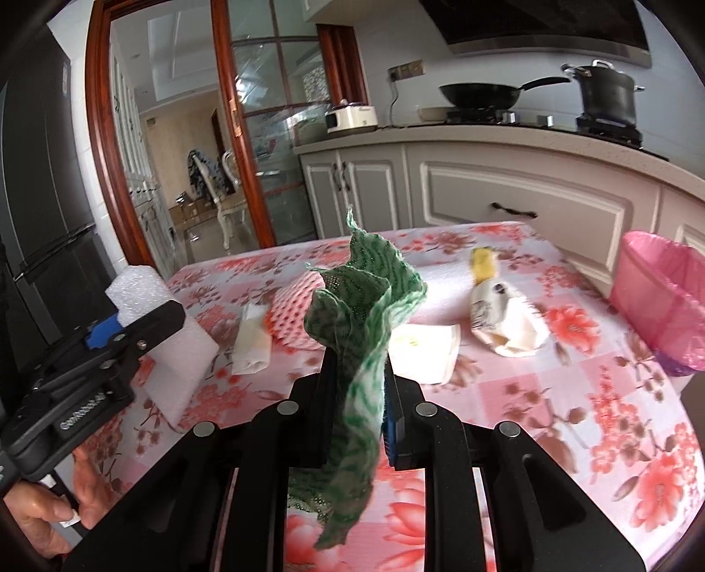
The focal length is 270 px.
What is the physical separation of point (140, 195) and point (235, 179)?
1758 mm

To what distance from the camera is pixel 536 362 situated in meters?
0.208

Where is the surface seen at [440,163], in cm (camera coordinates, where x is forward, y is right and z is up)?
(69.3, 24.7, 36.7)

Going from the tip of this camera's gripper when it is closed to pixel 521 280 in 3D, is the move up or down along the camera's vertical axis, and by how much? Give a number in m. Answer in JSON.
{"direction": "up", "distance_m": 0.051}

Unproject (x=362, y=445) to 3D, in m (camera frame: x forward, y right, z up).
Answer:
(0.079, 0.003, -0.051)

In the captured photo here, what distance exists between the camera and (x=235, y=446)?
0.066 metres

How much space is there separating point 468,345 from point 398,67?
1576 mm

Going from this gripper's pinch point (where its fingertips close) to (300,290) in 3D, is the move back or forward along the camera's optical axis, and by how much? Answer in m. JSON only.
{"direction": "forward", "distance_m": 0.123}

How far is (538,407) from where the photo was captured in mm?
170

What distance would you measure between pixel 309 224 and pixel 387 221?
84.4cm

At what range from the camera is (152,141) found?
3578 millimetres

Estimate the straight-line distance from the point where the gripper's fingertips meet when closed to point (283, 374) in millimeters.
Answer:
154

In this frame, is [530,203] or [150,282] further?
[530,203]

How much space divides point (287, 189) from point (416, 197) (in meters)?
0.999

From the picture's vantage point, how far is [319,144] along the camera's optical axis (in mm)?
1093

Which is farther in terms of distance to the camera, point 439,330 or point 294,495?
point 439,330

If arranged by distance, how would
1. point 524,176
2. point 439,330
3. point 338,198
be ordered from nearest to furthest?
point 439,330
point 524,176
point 338,198

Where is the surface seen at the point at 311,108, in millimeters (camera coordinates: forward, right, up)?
(1415, -271, 1152)

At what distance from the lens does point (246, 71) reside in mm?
1075

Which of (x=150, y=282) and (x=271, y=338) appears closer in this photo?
(x=150, y=282)

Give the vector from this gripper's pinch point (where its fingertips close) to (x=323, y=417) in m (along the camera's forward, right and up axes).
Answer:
(-0.053, -0.011, -0.002)

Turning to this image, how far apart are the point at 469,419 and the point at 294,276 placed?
1.105 ft

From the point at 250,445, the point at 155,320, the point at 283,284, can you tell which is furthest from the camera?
the point at 283,284

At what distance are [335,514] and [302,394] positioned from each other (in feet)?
0.153

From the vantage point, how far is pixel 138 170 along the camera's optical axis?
5.481 feet

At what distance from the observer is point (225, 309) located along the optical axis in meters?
0.382

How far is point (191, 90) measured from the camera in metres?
3.122
